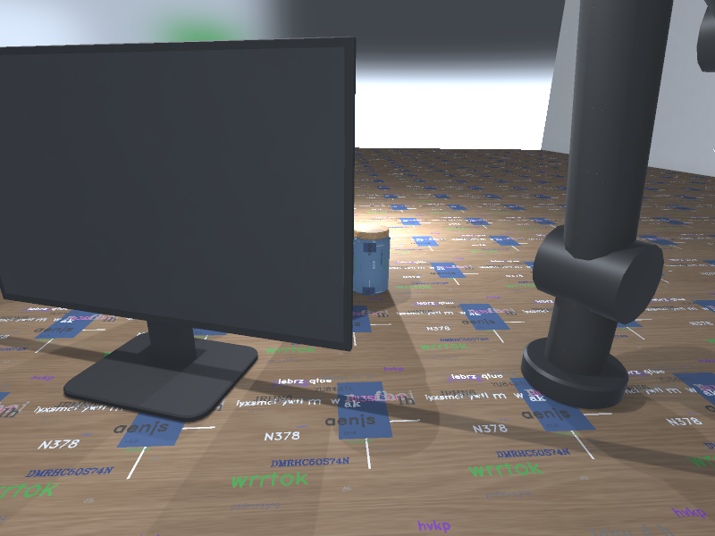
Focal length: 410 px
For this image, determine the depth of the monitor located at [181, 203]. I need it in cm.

48.9

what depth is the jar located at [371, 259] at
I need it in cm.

83.1

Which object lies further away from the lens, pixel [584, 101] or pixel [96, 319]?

pixel [96, 319]

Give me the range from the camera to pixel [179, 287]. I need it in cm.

53.3

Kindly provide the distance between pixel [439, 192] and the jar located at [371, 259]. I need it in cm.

135.9

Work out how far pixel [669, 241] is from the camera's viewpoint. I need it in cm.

129.1

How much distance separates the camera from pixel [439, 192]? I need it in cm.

208.0

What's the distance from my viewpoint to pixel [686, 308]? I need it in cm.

82.9

